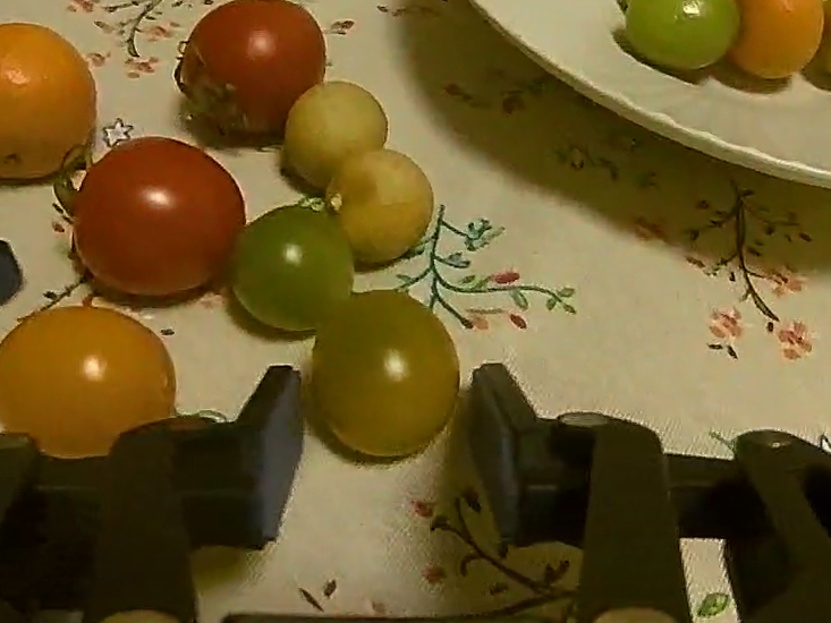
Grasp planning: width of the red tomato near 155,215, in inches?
Width-wise, the red tomato near 155,215 comes in at 1.5 in.
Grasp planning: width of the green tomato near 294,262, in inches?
Width-wise, the green tomato near 294,262 comes in at 1.0 in.
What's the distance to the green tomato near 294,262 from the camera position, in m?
Along the camera's viewing axis, the green tomato near 294,262 is 0.174 m out.
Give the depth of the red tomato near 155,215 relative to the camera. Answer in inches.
Along the camera's viewing axis, the red tomato near 155,215 is 6.9 in out.
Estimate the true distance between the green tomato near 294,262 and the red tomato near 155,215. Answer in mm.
The distance from the green tomato near 294,262 to the red tomato near 155,215 is 31 mm.
